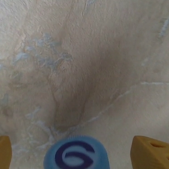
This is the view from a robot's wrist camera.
The lateral offset of the blue cap seen at 77,161 from the gripper fingertips is 0.3 centimetres to the right.
